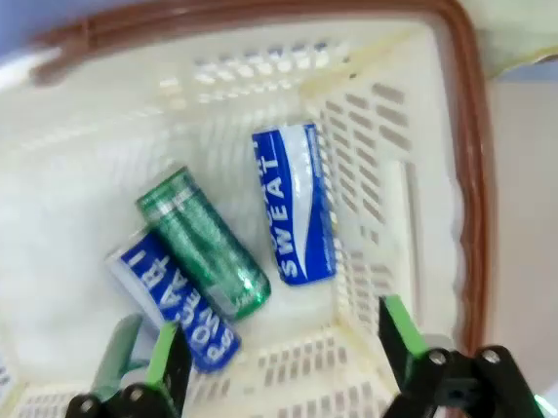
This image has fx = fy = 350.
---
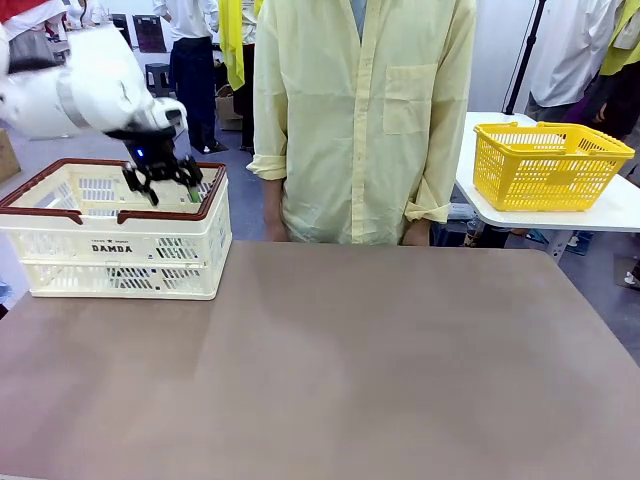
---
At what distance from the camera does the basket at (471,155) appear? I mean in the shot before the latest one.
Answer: ~12.4 centimeters
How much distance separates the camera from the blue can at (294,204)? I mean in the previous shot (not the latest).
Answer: ~26.8 centimeters
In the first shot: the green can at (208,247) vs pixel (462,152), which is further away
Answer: the green can at (208,247)
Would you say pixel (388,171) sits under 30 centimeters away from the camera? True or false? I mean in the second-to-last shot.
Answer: true
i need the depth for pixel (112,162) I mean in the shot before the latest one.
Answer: ~27.8 centimeters
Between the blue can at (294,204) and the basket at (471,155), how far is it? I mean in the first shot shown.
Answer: ~15.9 centimeters
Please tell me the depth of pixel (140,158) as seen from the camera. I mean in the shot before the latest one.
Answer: ~28.3 centimeters
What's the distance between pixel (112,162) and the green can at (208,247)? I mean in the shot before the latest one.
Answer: ~11.2 centimeters
